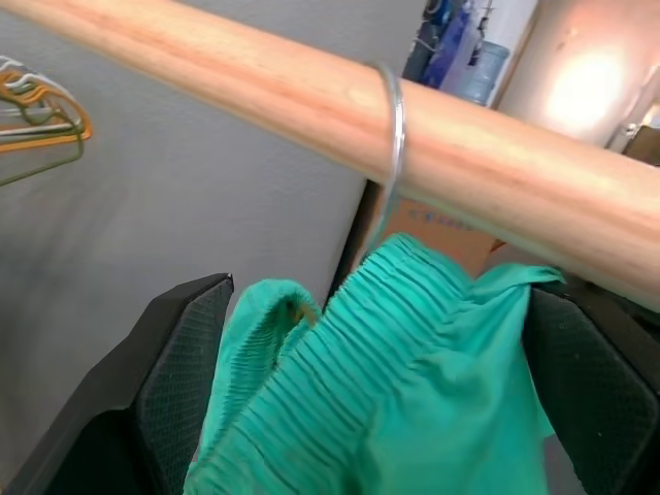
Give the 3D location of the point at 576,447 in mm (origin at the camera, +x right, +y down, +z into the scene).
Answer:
(48, 38, 76)

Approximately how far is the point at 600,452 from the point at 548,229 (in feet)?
0.142

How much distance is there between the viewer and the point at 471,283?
9.8cm

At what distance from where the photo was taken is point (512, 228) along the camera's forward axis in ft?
0.300

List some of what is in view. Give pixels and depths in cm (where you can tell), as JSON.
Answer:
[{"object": "hanger", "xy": [397, 135]}, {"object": "wooden rail", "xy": [310, 103], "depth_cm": 9.7}, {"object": "shorts", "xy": [392, 352], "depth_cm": 8.8}]

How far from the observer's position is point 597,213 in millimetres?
83

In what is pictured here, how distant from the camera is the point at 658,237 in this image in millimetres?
80

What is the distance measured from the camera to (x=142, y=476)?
6.4cm

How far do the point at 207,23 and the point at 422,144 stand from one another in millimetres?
69

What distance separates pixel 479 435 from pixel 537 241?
44 millimetres

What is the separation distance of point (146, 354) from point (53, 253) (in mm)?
580

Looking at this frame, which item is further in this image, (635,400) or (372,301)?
(372,301)

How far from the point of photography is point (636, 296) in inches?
3.40

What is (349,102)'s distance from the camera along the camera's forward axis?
95 millimetres

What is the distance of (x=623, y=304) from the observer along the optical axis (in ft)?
0.297

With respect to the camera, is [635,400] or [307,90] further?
[307,90]

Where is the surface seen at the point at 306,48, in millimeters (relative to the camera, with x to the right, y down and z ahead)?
(-5, -52, 106)
